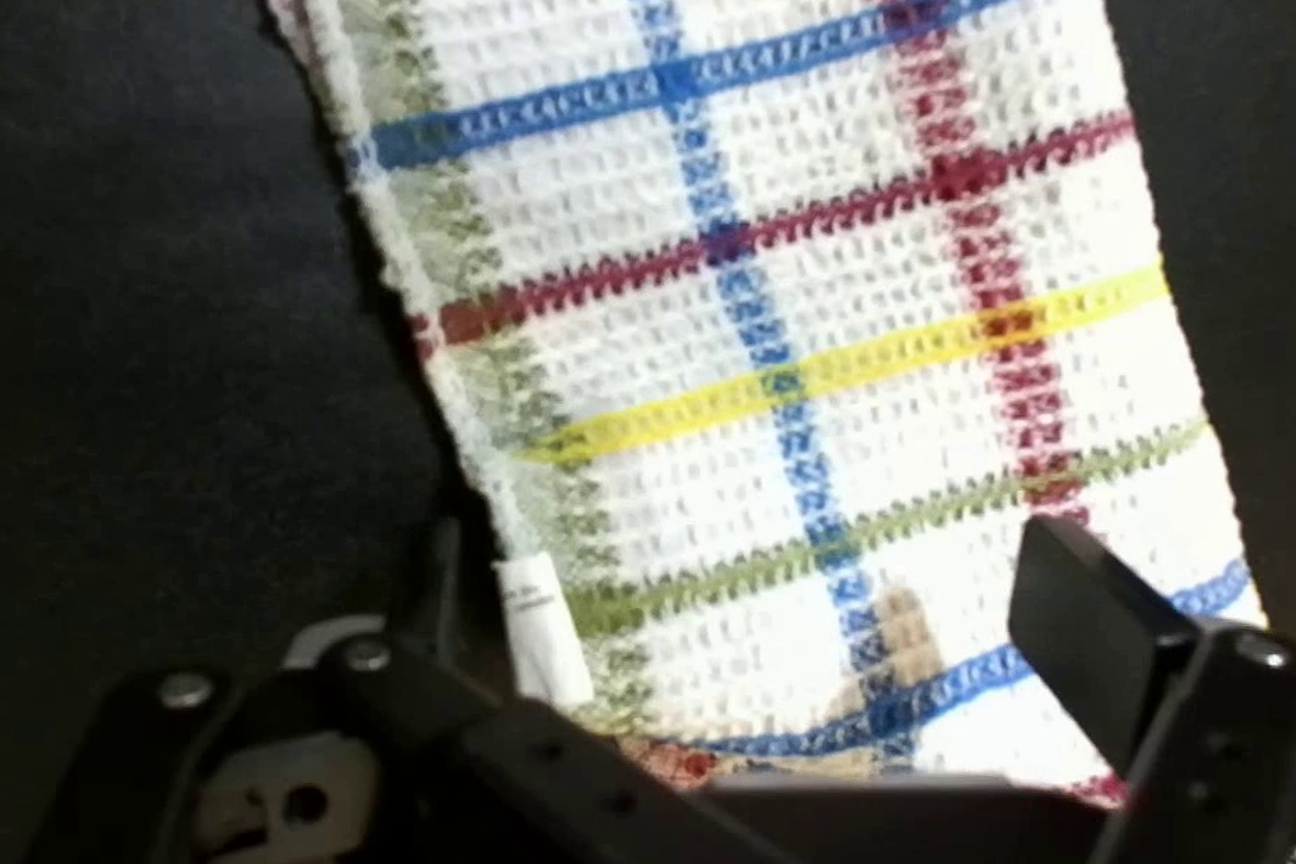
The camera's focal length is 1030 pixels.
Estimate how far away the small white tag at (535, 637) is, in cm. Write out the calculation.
Real span ≈ 1.1 cm
Edge pixels: (508, 647), (575, 624)
Apparent span = √((575 - 508)² + (647 - 624)²) = 71 px
Depth = focal length × real span / apparent span = 1030 × 1.1 / 71 = 16.0 cm
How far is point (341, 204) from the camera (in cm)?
16.9
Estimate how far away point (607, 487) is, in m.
0.167
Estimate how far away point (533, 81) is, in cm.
16.7
